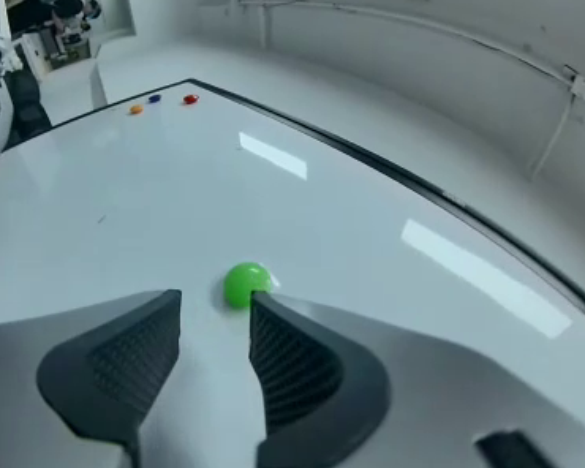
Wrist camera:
(1) Depth-wise, the point at (369, 56) or the point at (408, 318): which comes first?
Solution: point at (408, 318)
(2) Depth-wise, the point at (237, 76) or the point at (362, 124): which comes first?
Solution: point at (362, 124)
(3) Depth-wise, the point at (38, 226) or the point at (307, 15): which comes first?
Solution: point at (38, 226)
(4) How far is the point at (64, 149) away from the point at (408, 318), in meters? Number only.
Solution: 0.501
(5) Estimate the camera's range to the point at (64, 149). Use meters. Number only.
Solution: 0.266
